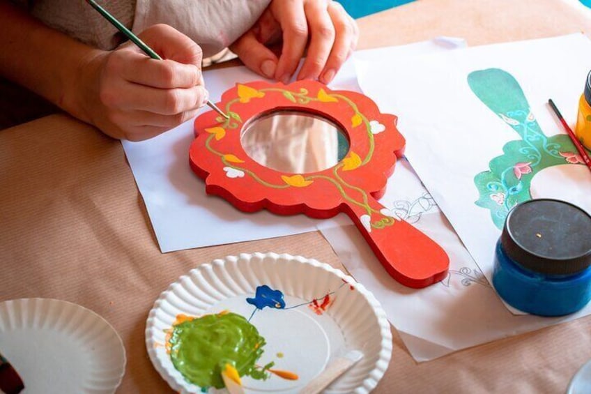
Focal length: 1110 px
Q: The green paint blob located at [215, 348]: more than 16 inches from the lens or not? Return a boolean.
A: True
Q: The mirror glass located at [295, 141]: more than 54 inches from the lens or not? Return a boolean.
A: False
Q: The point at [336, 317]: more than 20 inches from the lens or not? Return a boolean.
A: True
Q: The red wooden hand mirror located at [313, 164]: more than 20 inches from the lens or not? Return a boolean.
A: True
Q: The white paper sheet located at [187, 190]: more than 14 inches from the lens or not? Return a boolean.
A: True
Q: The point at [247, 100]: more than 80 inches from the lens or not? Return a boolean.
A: False
